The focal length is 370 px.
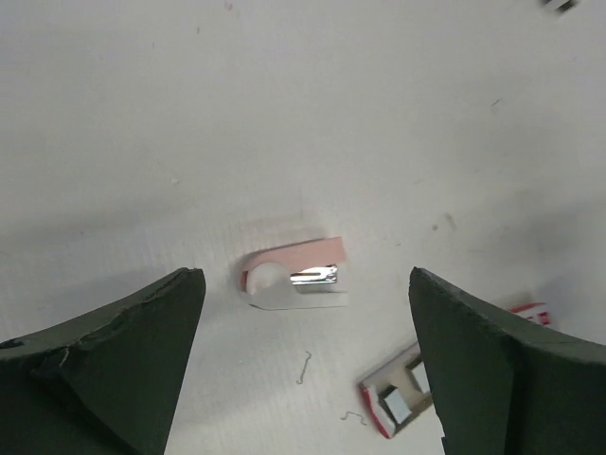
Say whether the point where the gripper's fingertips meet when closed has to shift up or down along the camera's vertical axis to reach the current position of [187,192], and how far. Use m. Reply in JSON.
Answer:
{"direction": "up", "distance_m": 0.041}

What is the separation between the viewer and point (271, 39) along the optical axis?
0.247 m

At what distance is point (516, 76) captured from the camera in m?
0.324

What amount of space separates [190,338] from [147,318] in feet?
0.131

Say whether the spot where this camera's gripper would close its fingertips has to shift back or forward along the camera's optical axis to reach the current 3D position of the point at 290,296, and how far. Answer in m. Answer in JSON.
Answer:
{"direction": "forward", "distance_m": 0.084}

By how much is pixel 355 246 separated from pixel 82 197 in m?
0.166

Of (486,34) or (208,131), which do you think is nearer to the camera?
(208,131)

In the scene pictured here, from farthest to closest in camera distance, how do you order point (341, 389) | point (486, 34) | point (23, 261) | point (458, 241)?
point (486, 34)
point (458, 241)
point (341, 389)
point (23, 261)

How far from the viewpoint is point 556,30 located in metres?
0.349

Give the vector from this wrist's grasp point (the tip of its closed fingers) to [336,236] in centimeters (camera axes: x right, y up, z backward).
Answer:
(2.2, 1.5, -10.0)

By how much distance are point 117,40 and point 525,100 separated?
0.325 m

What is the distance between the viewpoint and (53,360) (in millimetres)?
64

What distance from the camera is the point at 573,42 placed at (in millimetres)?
357

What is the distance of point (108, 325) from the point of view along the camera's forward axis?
87mm

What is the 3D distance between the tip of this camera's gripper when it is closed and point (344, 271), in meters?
0.103

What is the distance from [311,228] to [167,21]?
155 millimetres

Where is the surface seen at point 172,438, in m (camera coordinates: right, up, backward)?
(-0.072, -0.114, -0.203)

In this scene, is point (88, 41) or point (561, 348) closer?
point (561, 348)

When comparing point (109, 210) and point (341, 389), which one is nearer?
point (109, 210)

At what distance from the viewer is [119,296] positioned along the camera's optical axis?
201 mm

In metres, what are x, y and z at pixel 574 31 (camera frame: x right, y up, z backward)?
(0.264, 0.194, -0.358)

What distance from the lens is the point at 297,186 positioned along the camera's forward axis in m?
0.243

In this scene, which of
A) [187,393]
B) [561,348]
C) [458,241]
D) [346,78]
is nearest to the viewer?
[561,348]

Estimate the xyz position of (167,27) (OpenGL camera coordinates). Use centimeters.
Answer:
(-8.3, 12.4, -22.4)

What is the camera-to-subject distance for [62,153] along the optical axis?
19.8 centimetres

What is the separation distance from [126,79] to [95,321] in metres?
0.174

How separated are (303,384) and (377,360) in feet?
0.178
